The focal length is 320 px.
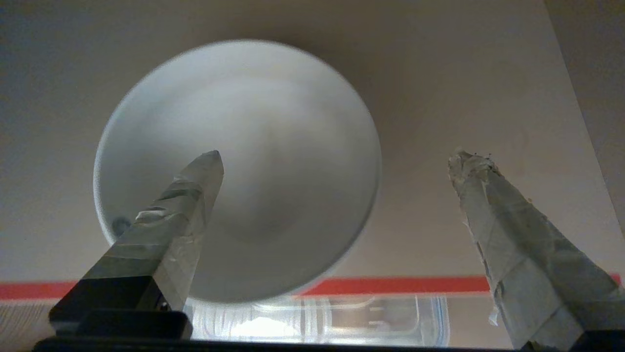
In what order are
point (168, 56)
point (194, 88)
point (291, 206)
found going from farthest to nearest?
point (168, 56) → point (291, 206) → point (194, 88)

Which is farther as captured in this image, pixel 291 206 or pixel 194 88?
pixel 291 206

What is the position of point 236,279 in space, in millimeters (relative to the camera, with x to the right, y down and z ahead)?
(-35, 46, 142)

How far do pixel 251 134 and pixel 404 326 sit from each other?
13.7 centimetres

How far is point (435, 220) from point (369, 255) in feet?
0.15

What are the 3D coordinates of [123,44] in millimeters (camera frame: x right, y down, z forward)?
(-133, -93, 218)

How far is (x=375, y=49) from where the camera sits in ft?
0.75

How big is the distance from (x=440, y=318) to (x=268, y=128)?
0.14 m

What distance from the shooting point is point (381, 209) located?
188 mm

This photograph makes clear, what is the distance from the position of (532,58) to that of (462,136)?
89 millimetres

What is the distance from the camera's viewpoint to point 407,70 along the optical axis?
0.731 ft

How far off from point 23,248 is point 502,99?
0.31m

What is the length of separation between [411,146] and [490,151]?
5.2 cm

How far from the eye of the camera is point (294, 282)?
4.96 inches

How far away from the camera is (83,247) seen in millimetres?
175

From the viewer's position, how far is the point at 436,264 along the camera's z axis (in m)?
0.18

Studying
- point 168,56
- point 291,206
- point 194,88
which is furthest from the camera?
point 168,56

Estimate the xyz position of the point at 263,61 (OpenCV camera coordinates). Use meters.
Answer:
(-0.025, -0.058, 0.158)

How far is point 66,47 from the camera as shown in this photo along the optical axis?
0.706 ft

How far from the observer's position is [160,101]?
151mm

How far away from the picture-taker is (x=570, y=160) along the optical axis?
19.9 centimetres

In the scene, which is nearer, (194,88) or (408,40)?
(194,88)
